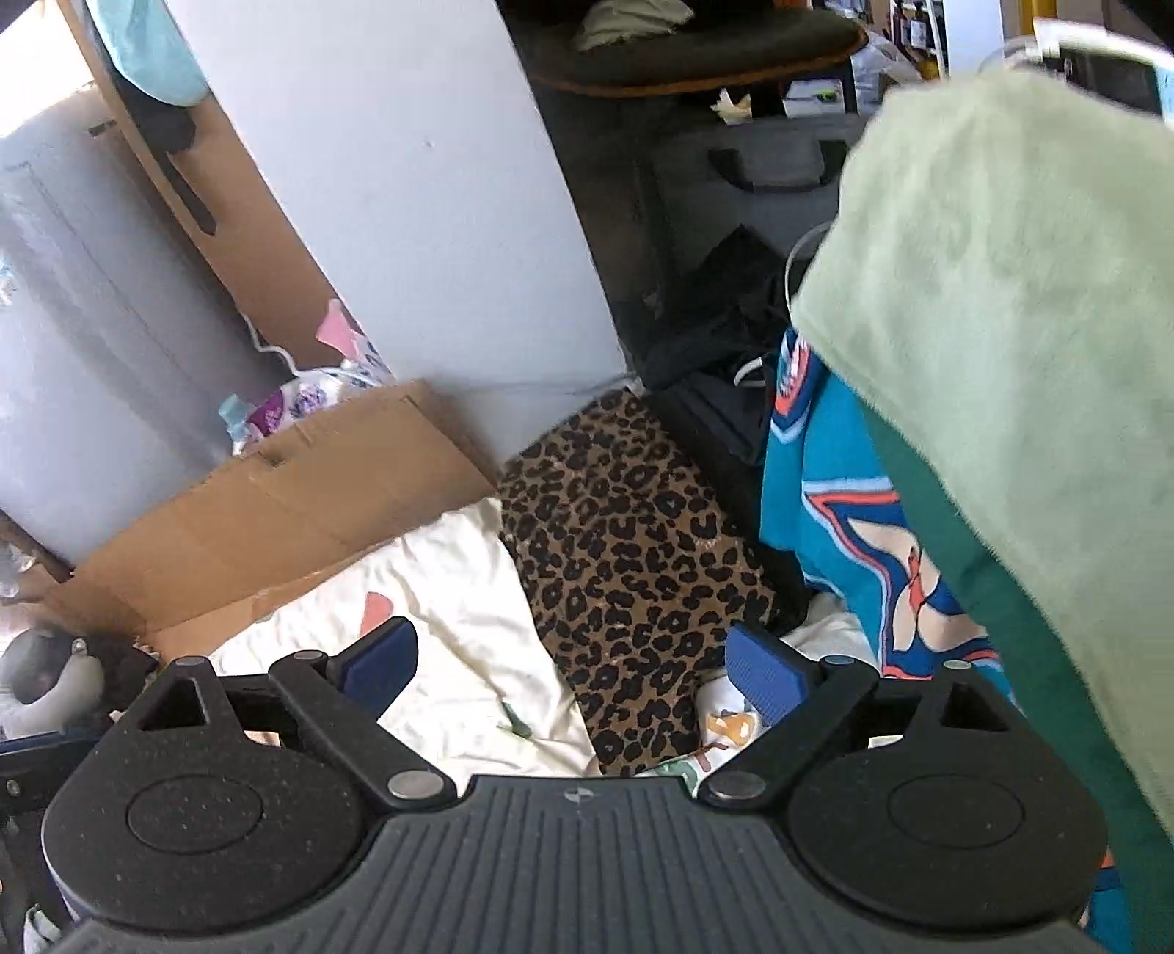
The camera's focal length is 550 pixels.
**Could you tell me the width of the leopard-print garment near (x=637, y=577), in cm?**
Approx. 19.4 cm.

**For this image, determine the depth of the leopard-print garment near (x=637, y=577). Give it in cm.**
Approx. 47.0 cm.

